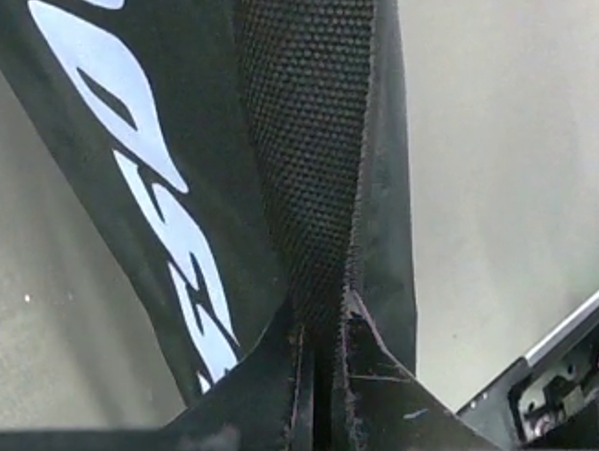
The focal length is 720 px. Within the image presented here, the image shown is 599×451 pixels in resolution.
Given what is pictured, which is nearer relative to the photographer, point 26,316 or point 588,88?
point 26,316

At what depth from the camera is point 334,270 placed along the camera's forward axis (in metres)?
0.100

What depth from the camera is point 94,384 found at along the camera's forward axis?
0.289 meters

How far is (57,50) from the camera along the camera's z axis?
207 millimetres

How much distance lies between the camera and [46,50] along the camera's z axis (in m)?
0.214

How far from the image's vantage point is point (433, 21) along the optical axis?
35.3 cm

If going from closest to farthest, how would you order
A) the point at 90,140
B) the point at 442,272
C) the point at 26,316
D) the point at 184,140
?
the point at 184,140, the point at 90,140, the point at 26,316, the point at 442,272

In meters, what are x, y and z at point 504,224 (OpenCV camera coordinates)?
(0.119, -0.001, 0.413)

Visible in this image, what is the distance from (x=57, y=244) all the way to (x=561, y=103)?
30.1 cm

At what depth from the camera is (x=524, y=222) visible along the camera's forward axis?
423 mm

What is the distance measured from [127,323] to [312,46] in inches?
8.87

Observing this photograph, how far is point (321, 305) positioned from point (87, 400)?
21.2cm

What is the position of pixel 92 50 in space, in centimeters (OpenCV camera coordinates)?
(-5.4, -4.6, 18.7)

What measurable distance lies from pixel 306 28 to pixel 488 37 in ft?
1.037

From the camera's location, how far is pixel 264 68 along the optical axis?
9.2 cm

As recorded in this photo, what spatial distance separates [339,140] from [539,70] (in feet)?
1.143

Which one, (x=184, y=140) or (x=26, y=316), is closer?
(x=184, y=140)

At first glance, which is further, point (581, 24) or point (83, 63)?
point (581, 24)

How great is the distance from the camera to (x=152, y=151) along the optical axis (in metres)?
0.189

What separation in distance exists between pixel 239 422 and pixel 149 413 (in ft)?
0.774

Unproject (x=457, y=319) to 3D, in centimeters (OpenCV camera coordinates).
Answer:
(9.0, 5.4, 40.5)

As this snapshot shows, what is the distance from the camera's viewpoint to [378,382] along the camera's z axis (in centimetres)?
9.5

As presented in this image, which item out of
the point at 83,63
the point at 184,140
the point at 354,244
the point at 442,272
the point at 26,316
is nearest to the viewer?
the point at 354,244
